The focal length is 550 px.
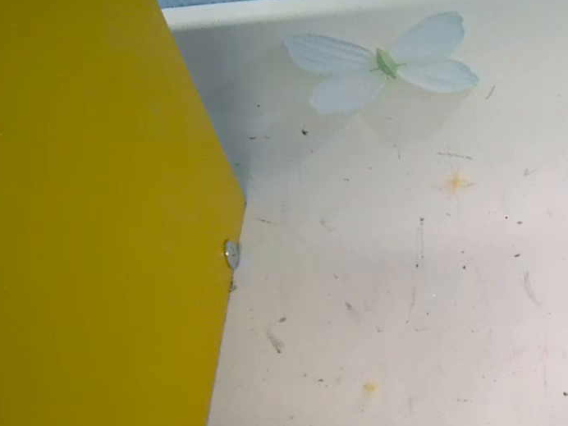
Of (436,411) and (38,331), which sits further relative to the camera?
(436,411)

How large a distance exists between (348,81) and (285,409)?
0.187 m

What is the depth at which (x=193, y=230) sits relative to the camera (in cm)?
20.8

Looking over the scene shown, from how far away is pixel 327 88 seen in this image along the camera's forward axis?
32.1cm

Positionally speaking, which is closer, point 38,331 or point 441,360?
point 38,331

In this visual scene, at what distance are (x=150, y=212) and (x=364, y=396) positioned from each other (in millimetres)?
81

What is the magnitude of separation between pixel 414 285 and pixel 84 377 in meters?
0.111

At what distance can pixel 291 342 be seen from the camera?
0.204 metres

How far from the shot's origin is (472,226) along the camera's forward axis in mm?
221

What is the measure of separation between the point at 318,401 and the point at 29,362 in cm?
8.5

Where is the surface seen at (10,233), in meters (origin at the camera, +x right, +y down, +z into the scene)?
(-0.048, 0.005, 0.132)

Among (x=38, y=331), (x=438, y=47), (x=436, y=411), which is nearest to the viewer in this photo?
(x=38, y=331)

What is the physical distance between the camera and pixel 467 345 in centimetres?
18.4

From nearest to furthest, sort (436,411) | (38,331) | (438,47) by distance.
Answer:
(38,331), (436,411), (438,47)

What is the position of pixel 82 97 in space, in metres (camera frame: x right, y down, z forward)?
(-0.043, -0.024, 0.164)

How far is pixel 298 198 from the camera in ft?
0.851

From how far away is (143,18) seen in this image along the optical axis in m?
0.202

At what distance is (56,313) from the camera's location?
13.8 centimetres

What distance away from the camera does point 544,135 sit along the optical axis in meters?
0.251

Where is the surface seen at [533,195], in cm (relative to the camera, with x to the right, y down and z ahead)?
(10.5, -0.9, 22.5)

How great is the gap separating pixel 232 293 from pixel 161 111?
0.212 ft

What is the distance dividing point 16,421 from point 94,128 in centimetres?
7.1
